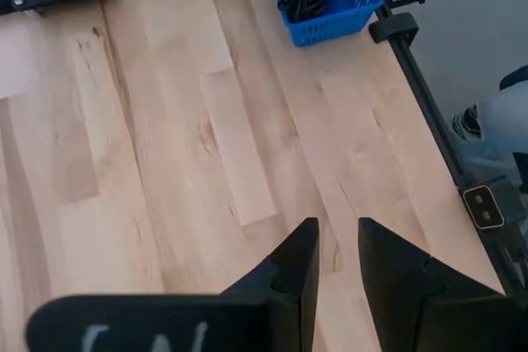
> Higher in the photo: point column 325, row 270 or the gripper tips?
the gripper tips
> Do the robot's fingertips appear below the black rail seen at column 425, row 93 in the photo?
yes
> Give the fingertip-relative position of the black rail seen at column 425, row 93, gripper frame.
right by 0.129 m, then up by 0.022 m, then forward by 0.303 m
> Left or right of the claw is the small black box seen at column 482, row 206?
right
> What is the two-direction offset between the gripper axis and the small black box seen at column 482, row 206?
right by 0.165 m, then down by 0.082 m
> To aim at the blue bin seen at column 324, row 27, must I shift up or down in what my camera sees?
up
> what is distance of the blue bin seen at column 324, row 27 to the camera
0.354 m
